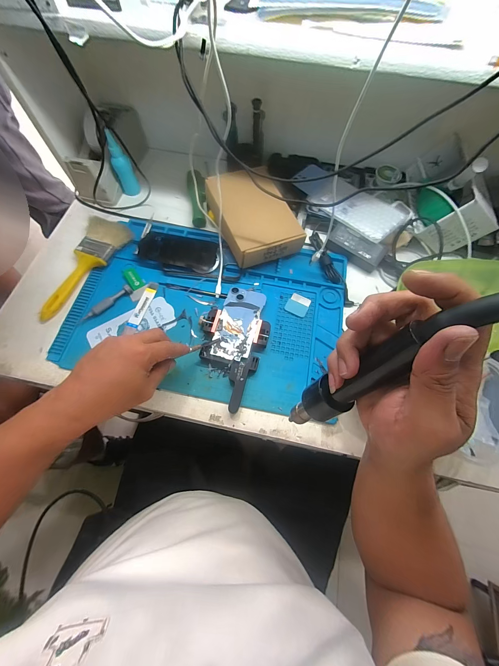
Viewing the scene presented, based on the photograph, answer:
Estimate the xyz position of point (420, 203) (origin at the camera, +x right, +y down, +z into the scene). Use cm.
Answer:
(33.5, -25.3, 50.3)

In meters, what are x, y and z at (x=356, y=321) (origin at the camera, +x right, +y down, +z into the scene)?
(0.079, -0.009, 0.189)

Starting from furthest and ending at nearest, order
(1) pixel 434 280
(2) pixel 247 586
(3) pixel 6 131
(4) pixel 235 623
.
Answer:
1. (3) pixel 6 131
2. (2) pixel 247 586
3. (4) pixel 235 623
4. (1) pixel 434 280

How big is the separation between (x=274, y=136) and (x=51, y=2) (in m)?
0.39

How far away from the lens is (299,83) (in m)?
0.48

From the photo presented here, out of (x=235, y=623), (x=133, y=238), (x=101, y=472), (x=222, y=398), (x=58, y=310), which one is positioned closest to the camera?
(x=235, y=623)

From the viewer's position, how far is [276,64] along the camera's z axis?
1.502ft

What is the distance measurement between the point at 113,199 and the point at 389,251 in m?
0.59

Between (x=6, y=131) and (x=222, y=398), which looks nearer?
(x=222, y=398)

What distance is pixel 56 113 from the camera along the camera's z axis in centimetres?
46.8

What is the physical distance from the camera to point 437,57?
300mm

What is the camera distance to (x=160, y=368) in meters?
0.35

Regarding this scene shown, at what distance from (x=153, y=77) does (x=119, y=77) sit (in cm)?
6.9

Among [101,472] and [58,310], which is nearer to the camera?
[58,310]

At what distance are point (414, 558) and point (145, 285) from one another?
524 mm

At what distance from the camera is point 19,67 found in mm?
400

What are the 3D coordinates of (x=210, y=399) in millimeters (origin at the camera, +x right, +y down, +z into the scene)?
(-62, 105, 406)

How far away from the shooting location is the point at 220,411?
15.76 inches

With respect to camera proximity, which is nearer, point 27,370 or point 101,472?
point 27,370

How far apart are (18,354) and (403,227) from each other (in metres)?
0.73

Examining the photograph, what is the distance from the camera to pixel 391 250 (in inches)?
20.25

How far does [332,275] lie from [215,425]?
0.34 metres

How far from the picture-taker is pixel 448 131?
491 mm
